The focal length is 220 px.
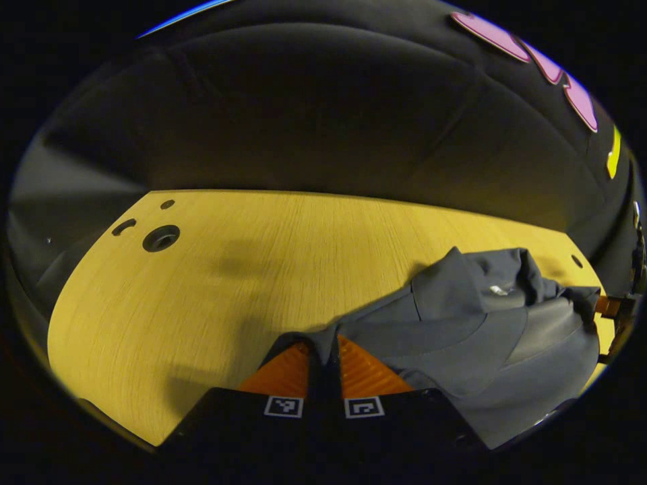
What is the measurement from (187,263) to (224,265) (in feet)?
0.141

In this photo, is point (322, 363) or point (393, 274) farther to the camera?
point (393, 274)

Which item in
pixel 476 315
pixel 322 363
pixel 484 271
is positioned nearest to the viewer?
pixel 322 363

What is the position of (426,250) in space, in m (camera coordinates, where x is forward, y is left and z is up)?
(0.229, -0.119, -0.010)

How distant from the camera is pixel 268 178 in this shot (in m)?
0.287

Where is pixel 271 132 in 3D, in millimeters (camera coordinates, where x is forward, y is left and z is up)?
(217, 61, 147)

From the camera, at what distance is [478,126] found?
0.170 meters

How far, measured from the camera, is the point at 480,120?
0.526ft

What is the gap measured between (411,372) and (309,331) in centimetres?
8.8

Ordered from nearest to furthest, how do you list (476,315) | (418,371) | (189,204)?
(418,371) → (476,315) → (189,204)

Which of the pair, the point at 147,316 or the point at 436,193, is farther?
the point at 436,193

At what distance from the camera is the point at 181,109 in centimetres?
16.9

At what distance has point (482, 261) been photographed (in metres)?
0.215

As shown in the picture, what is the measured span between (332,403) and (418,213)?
0.943 ft

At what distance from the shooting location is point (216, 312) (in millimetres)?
152

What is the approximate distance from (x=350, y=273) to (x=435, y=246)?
0.120 metres

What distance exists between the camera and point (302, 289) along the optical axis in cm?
17.7

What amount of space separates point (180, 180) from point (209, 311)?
0.263 m

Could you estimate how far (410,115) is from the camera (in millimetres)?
182

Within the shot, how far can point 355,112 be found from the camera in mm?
192

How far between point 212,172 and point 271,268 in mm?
201

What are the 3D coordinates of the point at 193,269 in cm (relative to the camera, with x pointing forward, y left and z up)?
(18.1, 12.7, -2.9)

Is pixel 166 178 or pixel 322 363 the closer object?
pixel 322 363
